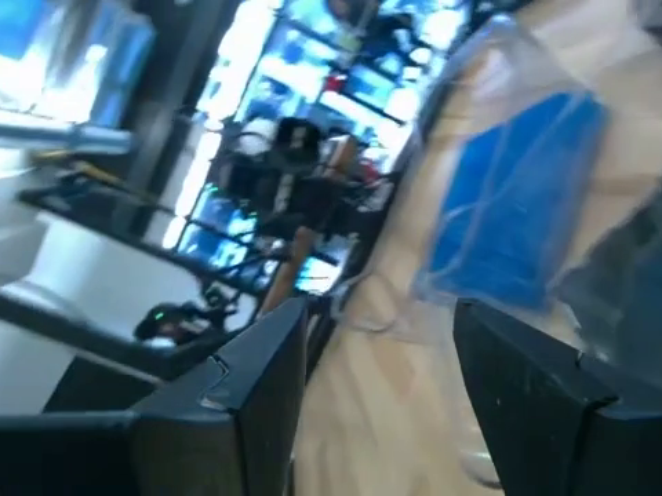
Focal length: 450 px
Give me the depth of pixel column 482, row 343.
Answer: Approx. 9.1 cm
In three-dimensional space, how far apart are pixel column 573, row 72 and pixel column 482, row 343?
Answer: Approx. 37.0 cm
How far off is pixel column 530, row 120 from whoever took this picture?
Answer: Approx. 37.5 cm
